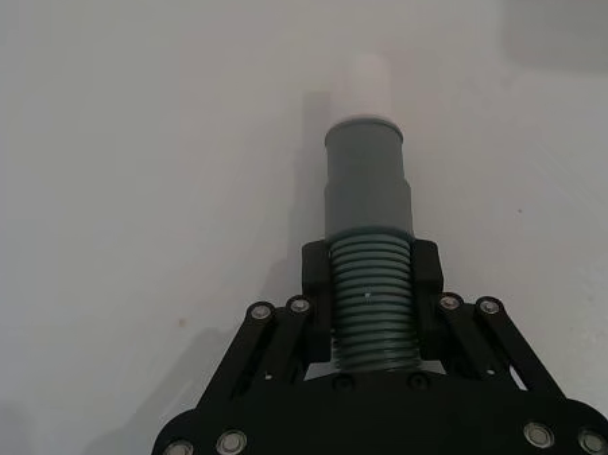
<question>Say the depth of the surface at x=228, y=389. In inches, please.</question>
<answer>4.8 inches</answer>
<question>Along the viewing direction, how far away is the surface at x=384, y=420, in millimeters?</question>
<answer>99 millimeters</answer>
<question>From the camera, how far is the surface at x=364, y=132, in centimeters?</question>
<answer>16.5 centimeters</answer>
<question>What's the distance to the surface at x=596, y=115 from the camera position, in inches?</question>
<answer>7.5 inches</answer>
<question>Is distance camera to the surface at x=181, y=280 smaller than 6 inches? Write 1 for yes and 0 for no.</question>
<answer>0</answer>
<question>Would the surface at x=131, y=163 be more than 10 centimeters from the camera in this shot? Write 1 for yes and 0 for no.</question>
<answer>1</answer>
